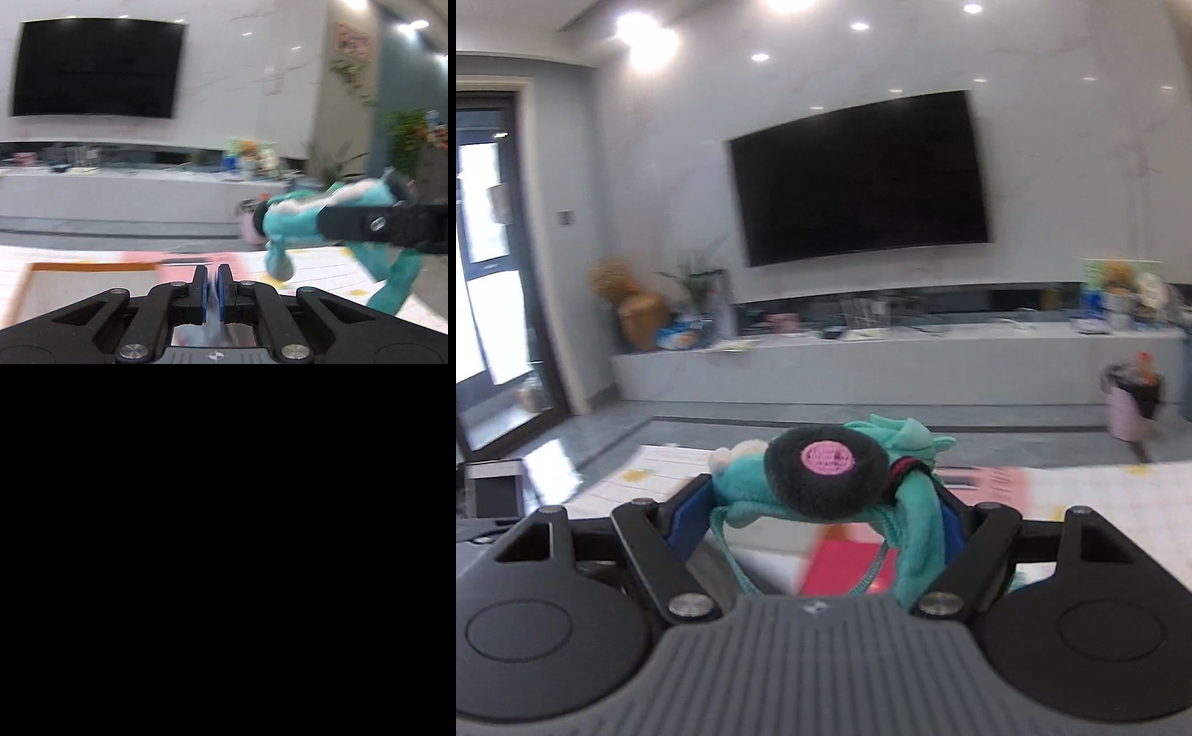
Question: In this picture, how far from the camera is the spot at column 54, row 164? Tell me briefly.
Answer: Looks like 1.66 meters.

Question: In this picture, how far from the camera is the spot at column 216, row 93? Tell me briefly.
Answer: Looks like 1.91 meters.

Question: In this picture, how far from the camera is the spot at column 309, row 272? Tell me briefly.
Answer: Looks like 0.63 meters.

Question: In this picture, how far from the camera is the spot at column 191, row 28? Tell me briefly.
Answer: Looks like 1.72 meters.

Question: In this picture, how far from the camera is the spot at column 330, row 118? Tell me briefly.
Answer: Looks like 2.26 meters.

